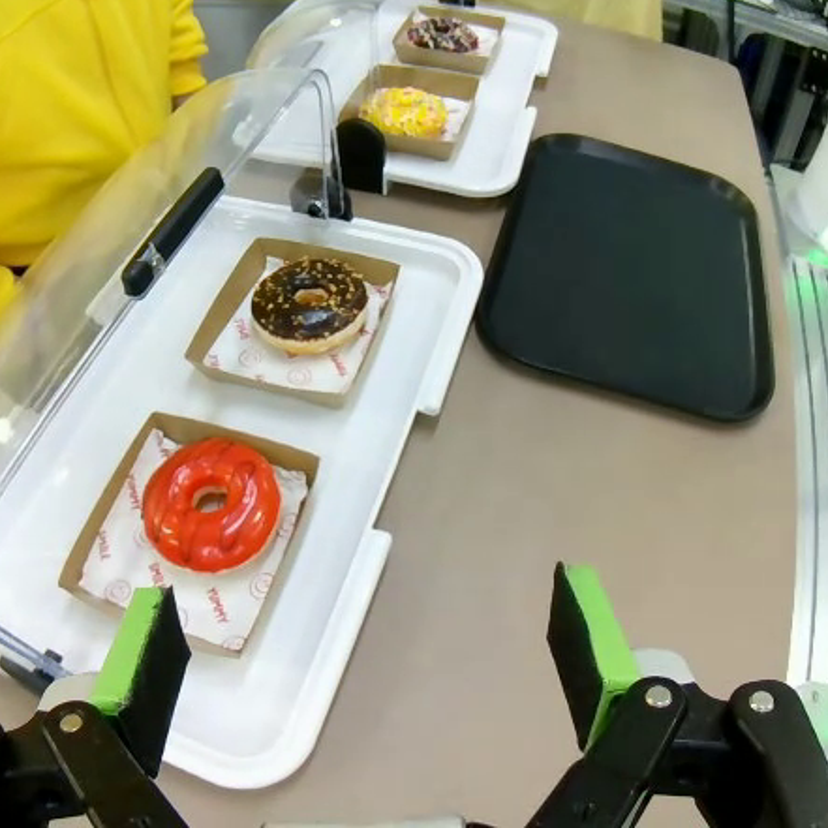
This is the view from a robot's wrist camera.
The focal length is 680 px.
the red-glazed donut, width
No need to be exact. Approx. 89mm
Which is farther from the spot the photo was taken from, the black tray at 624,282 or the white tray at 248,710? The black tray
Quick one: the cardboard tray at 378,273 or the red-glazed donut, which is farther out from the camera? The cardboard tray
